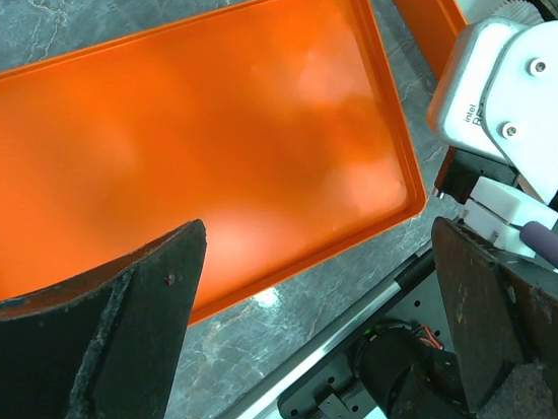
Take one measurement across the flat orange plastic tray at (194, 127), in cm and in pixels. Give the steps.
True size ≈ 20.7 cm
Opposite edges: (146, 31), (227, 307)
Apparent size = √((227 - 146)² + (307 - 31)²) = 288 px
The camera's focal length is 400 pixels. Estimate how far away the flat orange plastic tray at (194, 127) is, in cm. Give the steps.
Depth = focal length · true size / apparent size = 400 · 20.7 / 288 = 28.8 cm
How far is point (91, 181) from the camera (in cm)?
26.9
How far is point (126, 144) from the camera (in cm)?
27.3
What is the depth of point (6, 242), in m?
0.258
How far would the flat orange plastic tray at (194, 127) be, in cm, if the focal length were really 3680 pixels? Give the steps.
Depth = focal length · true size / apparent size = 3680 · 20.7 / 288 = 264.5 cm
